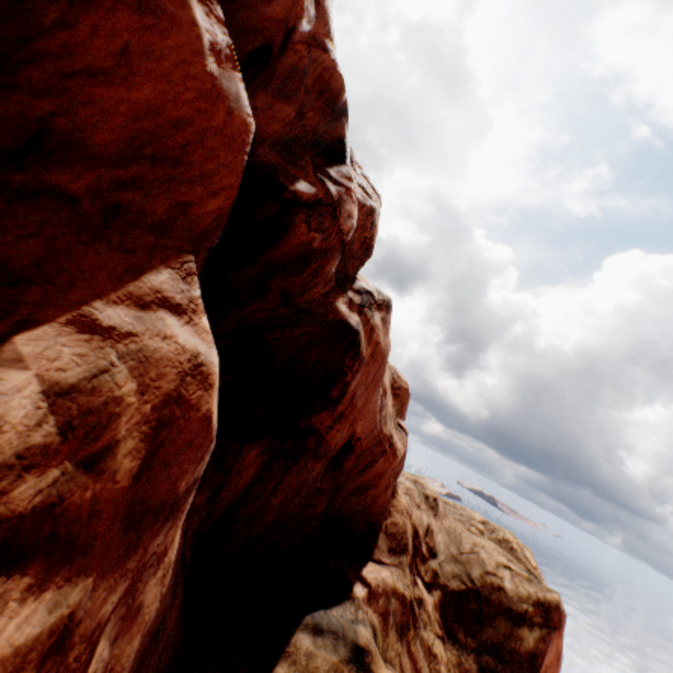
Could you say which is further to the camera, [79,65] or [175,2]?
[175,2]

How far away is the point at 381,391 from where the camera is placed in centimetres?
1257

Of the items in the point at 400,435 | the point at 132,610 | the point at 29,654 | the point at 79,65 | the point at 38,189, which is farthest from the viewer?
the point at 400,435

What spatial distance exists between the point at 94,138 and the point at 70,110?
0.92ft

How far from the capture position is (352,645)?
9.14 m

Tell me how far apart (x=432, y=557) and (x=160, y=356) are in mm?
14124

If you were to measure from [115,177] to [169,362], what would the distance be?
177cm

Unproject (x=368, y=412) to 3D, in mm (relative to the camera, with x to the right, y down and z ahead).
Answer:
(817, 1846, 12153)

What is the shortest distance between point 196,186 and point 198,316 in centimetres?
142

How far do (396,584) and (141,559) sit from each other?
8869 mm

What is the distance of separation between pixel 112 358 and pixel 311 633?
23.6ft

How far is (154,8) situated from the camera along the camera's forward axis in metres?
3.89

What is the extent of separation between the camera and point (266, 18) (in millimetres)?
6187

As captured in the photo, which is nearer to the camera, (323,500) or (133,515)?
(133,515)

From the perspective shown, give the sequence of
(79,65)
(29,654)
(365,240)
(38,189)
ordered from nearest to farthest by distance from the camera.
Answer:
(29,654) → (79,65) → (38,189) → (365,240)

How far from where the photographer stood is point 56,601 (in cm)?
333

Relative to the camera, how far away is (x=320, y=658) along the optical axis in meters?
8.43

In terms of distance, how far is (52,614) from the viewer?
10.8 ft

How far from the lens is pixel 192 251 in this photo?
18.2 ft

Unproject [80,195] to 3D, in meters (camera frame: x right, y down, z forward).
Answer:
(-2.21, -1.23, 4.17)

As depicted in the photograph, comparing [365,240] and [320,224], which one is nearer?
[320,224]

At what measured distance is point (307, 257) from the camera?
8742mm

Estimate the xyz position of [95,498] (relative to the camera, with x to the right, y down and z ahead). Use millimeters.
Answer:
(-1760, 1171, 3693)
